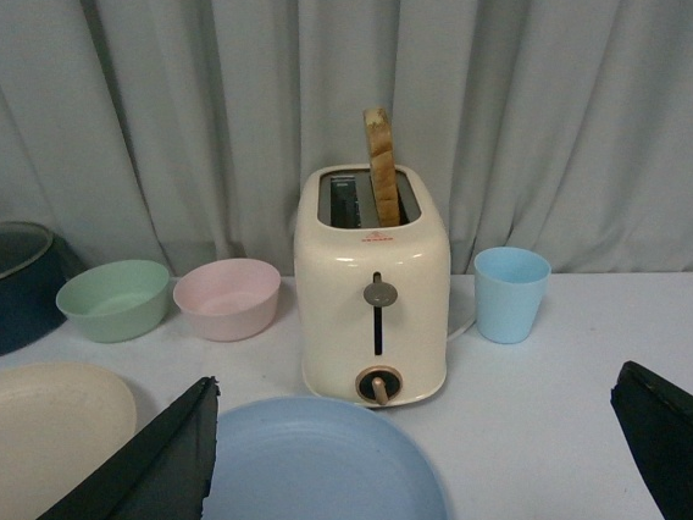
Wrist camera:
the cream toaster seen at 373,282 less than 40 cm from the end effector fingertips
yes

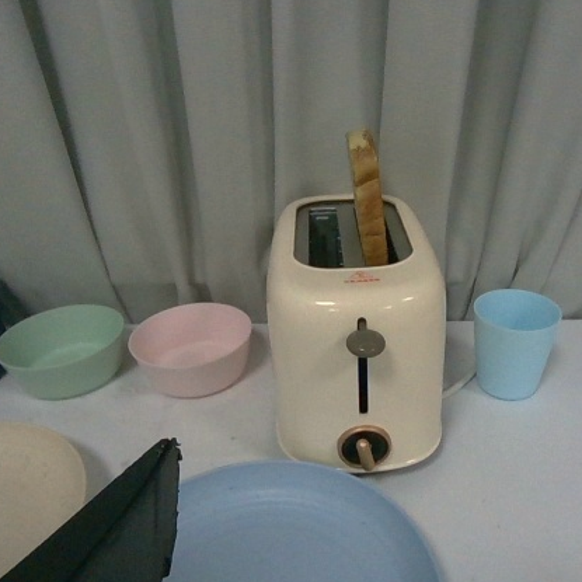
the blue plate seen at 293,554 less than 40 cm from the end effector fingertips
yes

